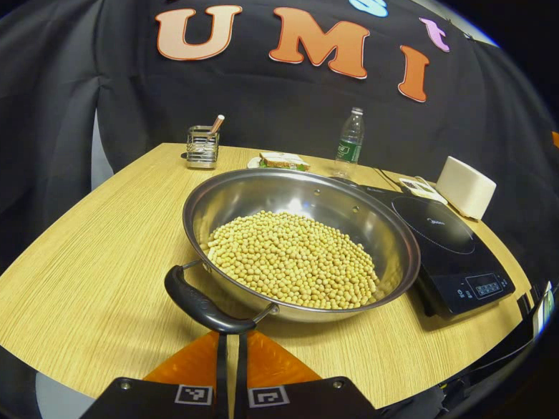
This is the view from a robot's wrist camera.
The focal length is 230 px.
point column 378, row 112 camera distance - 73.2 cm
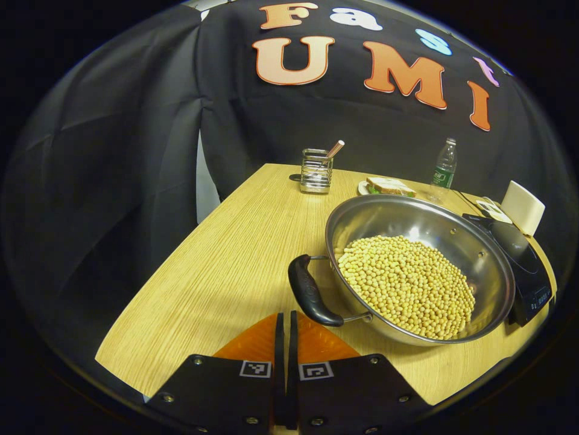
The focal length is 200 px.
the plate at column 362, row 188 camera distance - 50.7 cm
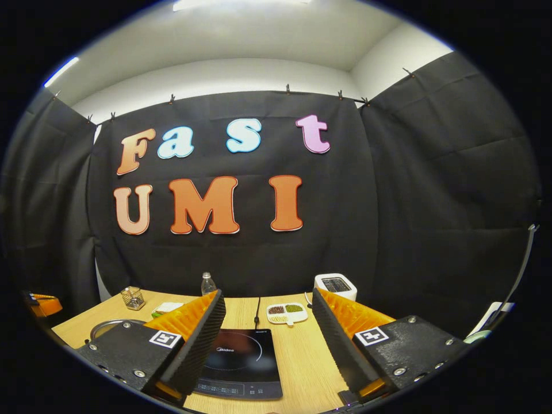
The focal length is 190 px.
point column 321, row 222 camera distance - 92.0 cm
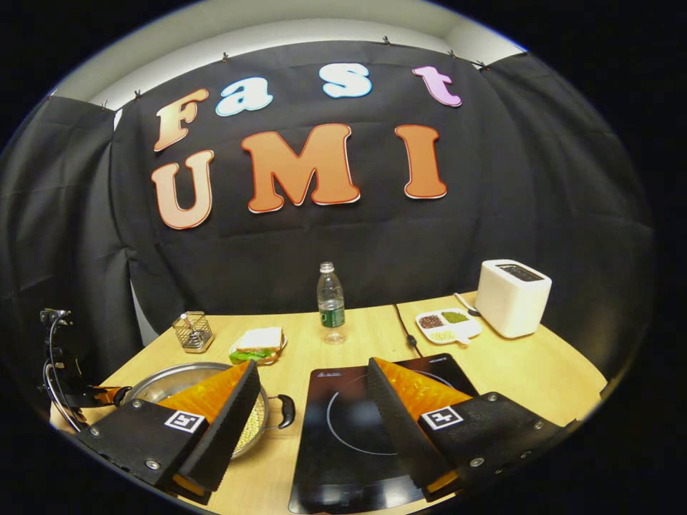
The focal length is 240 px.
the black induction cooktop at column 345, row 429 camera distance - 23.7 cm
